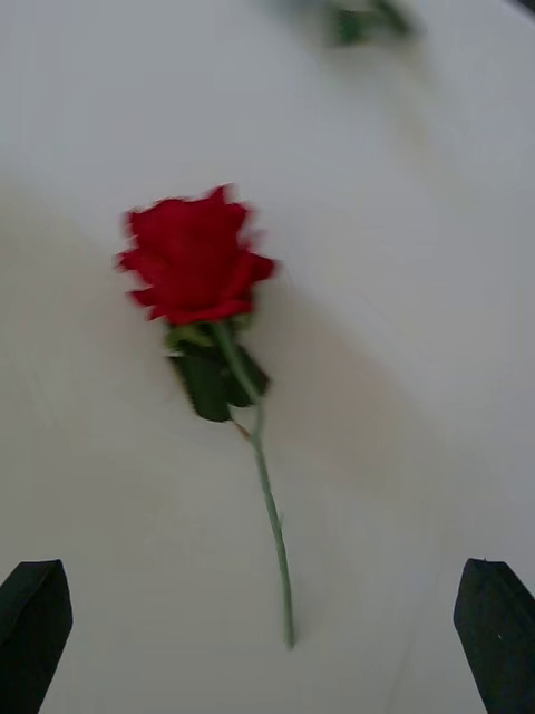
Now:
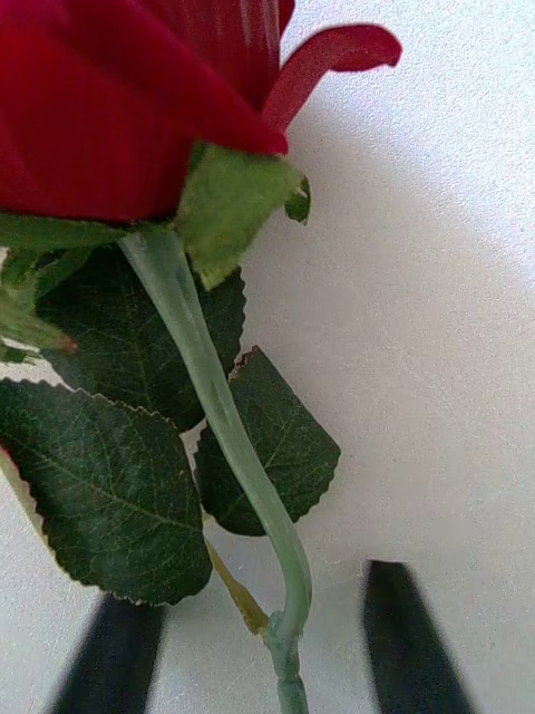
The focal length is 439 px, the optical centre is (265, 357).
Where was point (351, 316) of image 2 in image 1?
[275, 333]
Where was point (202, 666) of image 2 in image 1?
[227, 464]
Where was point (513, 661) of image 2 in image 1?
[340, 459]
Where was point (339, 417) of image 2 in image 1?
[273, 369]
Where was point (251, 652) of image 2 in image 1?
[244, 458]
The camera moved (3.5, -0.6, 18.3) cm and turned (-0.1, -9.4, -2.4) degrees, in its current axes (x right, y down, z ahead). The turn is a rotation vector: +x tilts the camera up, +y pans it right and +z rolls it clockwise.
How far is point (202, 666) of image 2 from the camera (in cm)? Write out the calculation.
In image 1: (227, 464)
Lens distortion: too large to triangulate
Estimated depth ≈ 10.6 cm
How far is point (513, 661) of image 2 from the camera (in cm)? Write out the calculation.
In image 1: (340, 459)
Lens distortion: small
Corrected for the turn = (340, 459) rotated by (0.1, 9.4, 2.4) degrees = (412, 467)
Shift in y = 467 - 661 = -194 px
Pixels from centre = 467 - 357 = 110 px
Depth = (focal length · move down - pixels from centre · move ahead) / shift = (439 · (-0.6) - 110 · 18.3) / (-194) = (-263.4 - 2013) / (-194) = -2276.4 / (-194) = 11.7 cm
